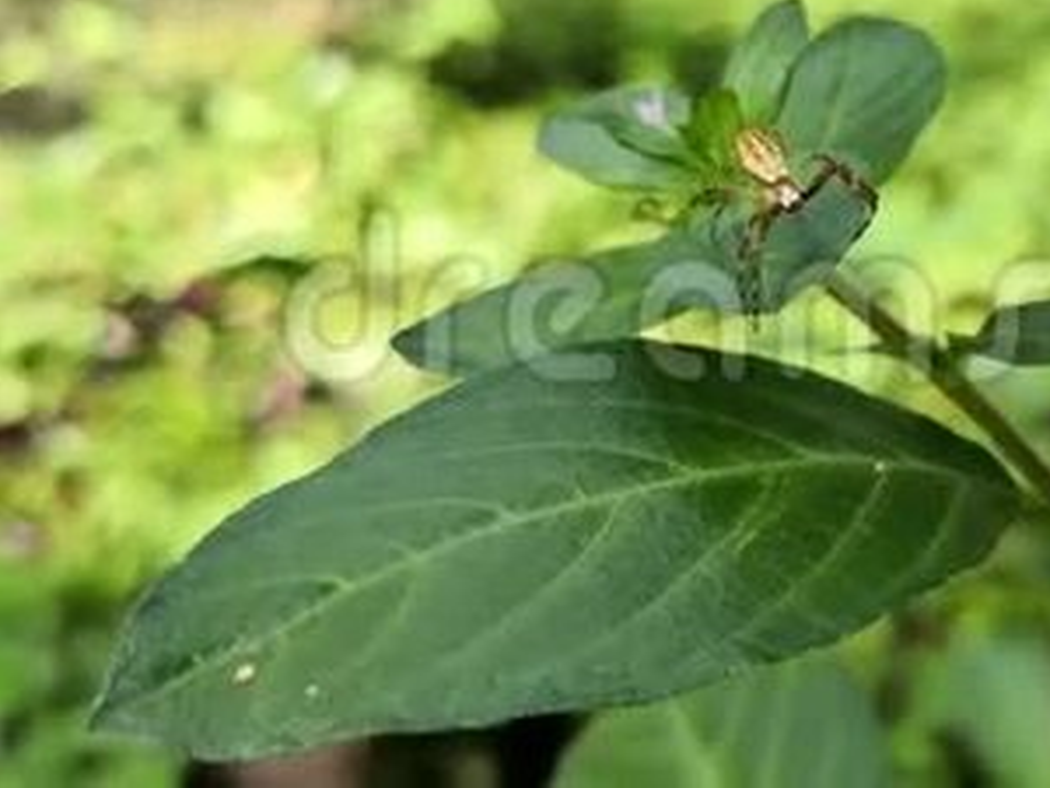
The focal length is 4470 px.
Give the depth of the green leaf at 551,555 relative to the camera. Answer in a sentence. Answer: Its depth is about 266 millimeters.
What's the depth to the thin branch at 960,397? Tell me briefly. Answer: Maybe 292 millimeters.
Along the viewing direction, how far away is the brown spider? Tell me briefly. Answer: Roughly 266 millimeters.
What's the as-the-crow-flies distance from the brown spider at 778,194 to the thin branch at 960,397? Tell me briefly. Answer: About 31 millimeters, straight-line.
